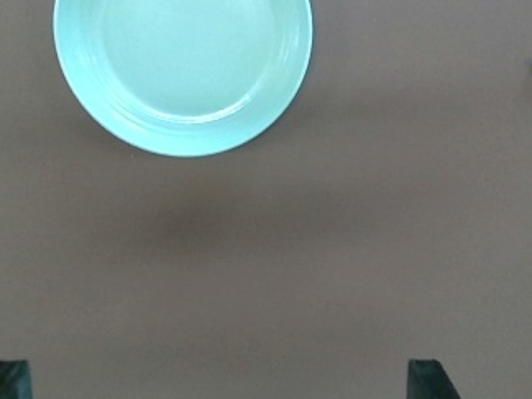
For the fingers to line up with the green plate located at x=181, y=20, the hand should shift 5.3 cm to the left.
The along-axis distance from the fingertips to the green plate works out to 35.0 cm.
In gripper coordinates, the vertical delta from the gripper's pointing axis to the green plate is 12.1 cm up.
